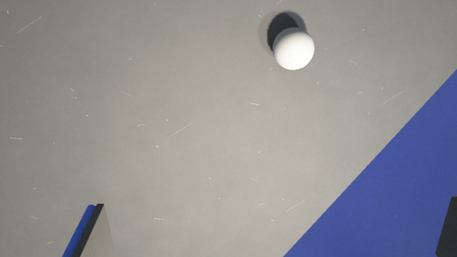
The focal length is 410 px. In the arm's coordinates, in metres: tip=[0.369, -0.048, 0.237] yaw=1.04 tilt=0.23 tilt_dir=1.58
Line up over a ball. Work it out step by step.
Ball: pixel (293, 48)
Going straight down, the gripper lands at: (193, 58)
Offset right in the picture ≈ 0.089 m
Offset up in the picture ≈ 0.010 m
Picture right, in the arm's axes = (cos(yaw), sin(yaw)) = (cos(1.04), sin(1.04)) = (0.506, 0.862)
Picture up, in the arm's axes = (-sin(yaw), cos(yaw)) = (-0.862, 0.506)
Move = offset right × picture right + offset up × picture up = 0.089 × (0.506, 0.862) + 0.010 × (-0.862, 0.506) = (0.036, 0.082) m
Goal = tip + move = (0.369, -0.048) + (0.036, 0.082) = (0.405, 0.034) m
Distance to move = √(0.036² + 0.082²) = 0.090 m
Lined up already (within 0.02 m)? 0.090 ≥ 0.02, so no
